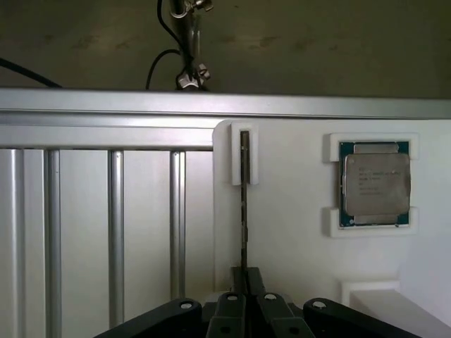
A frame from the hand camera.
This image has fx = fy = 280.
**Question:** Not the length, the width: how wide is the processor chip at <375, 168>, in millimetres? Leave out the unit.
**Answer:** 43

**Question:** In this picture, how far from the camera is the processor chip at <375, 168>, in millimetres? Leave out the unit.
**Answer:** 165

